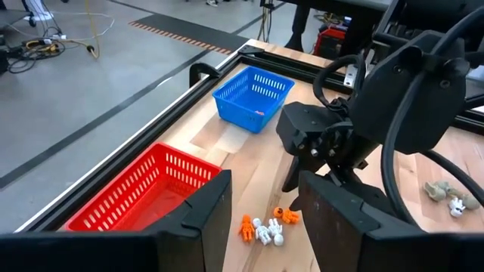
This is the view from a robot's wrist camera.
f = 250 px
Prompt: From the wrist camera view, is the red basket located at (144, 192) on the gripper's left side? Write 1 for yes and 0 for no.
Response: 1

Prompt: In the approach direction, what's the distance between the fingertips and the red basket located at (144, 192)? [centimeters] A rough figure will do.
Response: 20 centimeters

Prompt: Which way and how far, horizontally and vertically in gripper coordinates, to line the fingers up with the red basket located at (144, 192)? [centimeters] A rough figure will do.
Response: left: 15 centimeters, down: 14 centimeters

